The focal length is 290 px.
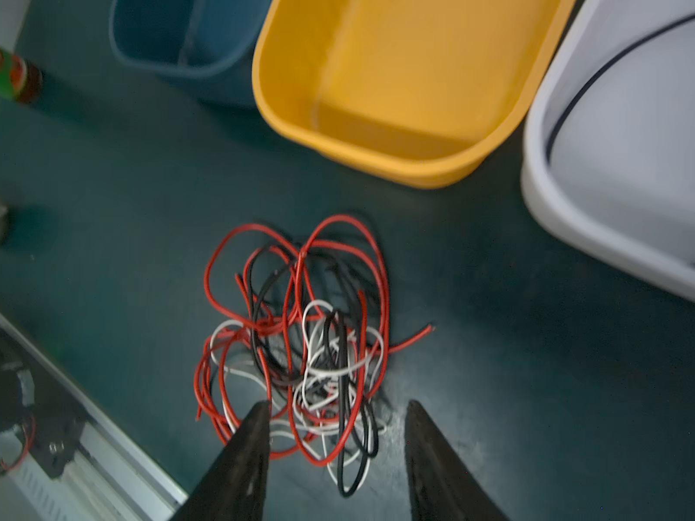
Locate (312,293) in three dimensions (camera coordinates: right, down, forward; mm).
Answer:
(-28, 24, 229)

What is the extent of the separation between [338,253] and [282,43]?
0.144m

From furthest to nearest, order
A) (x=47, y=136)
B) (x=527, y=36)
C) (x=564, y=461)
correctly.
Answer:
1. (x=47, y=136)
2. (x=527, y=36)
3. (x=564, y=461)

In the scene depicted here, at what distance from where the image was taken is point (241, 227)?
256 mm

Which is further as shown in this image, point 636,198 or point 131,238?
point 131,238

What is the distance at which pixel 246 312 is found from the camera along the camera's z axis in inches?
9.78

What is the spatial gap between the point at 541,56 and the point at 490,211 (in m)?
0.085

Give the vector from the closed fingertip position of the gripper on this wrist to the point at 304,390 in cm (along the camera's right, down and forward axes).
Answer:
(-2.6, 4.0, 11.8)

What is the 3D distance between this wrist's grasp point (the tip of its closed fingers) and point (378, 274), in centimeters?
12.7

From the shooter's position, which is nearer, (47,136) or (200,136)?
(200,136)

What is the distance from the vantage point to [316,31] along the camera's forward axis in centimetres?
22.0

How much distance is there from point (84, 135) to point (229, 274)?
11.09 inches

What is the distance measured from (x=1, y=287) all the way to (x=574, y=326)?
62.1cm

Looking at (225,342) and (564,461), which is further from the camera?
(225,342)

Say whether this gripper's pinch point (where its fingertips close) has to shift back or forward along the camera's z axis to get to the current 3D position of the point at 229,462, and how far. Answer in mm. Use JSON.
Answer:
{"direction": "back", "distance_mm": 29}

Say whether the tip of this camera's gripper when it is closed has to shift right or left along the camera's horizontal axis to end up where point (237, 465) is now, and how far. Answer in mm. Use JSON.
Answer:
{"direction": "left", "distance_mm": 20}

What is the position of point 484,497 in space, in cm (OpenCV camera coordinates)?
(2.8, 4.6, 6.4)

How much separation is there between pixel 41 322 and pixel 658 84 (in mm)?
591

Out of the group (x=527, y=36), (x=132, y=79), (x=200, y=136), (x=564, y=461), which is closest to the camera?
(x=564, y=461)

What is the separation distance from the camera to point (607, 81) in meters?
0.188

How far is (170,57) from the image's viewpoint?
275mm

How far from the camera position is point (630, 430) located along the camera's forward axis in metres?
0.173

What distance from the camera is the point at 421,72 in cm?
22.2

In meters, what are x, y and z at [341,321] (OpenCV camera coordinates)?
(-0.005, 0.040, 0.207)

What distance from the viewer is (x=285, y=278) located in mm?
241

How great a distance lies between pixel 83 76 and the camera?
350mm

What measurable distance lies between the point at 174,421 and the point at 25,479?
219mm
